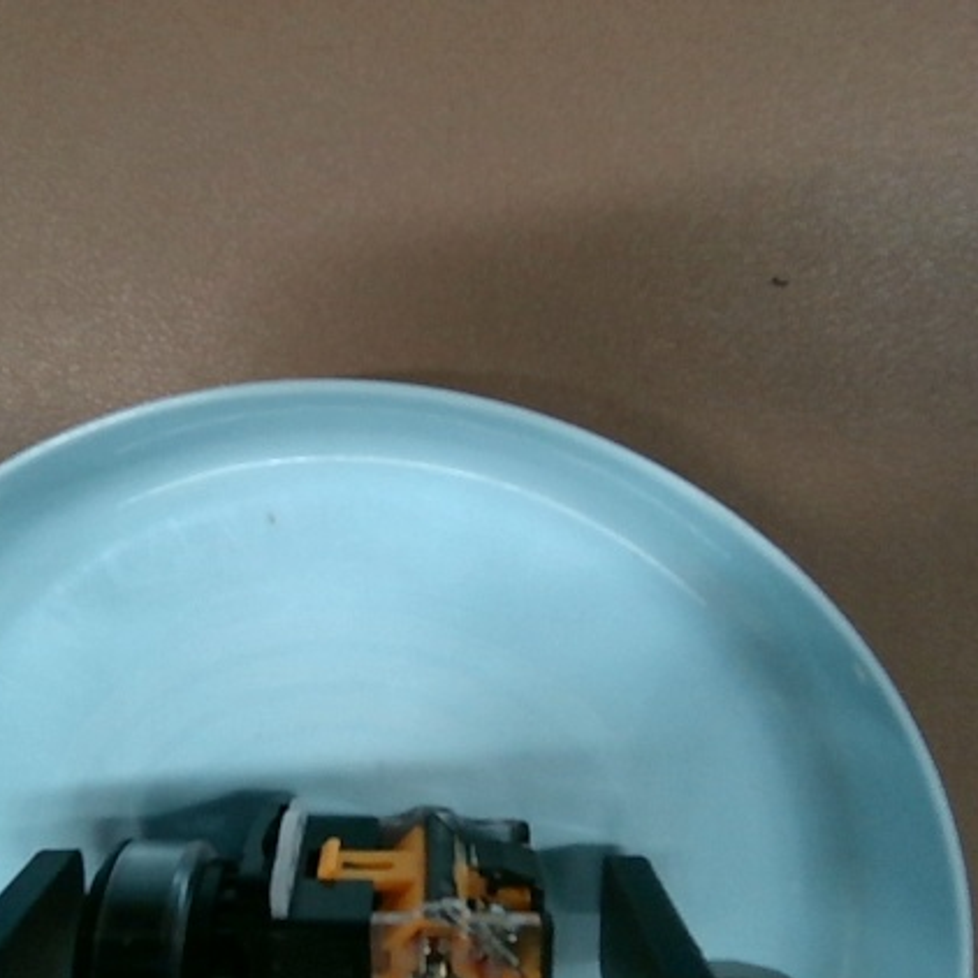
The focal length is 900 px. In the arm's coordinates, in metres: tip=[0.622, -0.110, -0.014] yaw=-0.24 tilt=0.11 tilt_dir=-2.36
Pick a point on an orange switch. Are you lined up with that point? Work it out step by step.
Orange switch: at (348, 974)
Going straight down, the gripper lands at: (342, 905)
Error right in the picture ≈ 0.006 m
Error up in the picture ≈ 0.014 m (measured parallel to the ground, though from here the point appears below the landing spot)
Picture right, in the arm's axes = (cos(yaw), sin(yaw)) = (cos(-0.24), sin(-0.24)) = (0.971, -0.238)
Picture up, in the arm's axes = (-sin(yaw), cos(yaw)) = (0.238, 0.971)
Move = error right × picture right + error up × picture up = 0.006 × (0.971, -0.238) + 0.014 × (0.238, 0.971) = (0.009, 0.012) m
Target = tip + move = (0.622, -0.110) + (0.009, 0.012) = (0.631, -0.098) m
Length of the move = √(0.009² + 0.012²) = 0.015 m
Lined up (within 0.02 m)? 0.015 < 0.02, so yes
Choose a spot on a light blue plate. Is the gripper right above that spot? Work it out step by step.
Light blue plate: at (348, 534)
Going straight down, the gripper lands at: (342, 905)
Error right in the picture ≈ 0.005 m
Error up in the picture ≈ 0.071 m
Picture right, in the arm's axes = (cos(yaw), sin(yaw)) = (cos(-0.24), sin(-0.24)) = (0.971, -0.238)
Picture up, in the arm's axes = (-sin(yaw), cos(yaw)) = (0.238, 0.971)
Move = error right × picture right + error up × picture up = 0.005 × (0.971, -0.238) + 0.071 × (0.238, 0.971) = (0.022, 0.068) m
Target = tip + move = (0.622, -0.110) + (0.022, 0.068) = (0.644, -0.042) m
Length of the move = √(0.022² + 0.068²) = 0.071 m
Lined up (within 0.02 m)? 0.071 ≥ 0.02, so no
